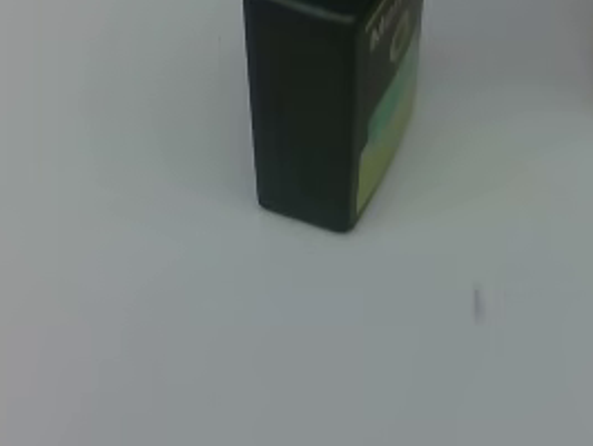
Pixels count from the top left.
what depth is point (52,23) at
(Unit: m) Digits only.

0.479

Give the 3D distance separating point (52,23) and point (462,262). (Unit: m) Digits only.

0.171

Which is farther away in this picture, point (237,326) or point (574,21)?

point (574,21)

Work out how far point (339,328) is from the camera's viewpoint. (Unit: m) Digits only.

0.405

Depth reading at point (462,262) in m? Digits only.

0.418

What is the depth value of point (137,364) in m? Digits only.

0.399

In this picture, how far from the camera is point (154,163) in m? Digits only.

0.443

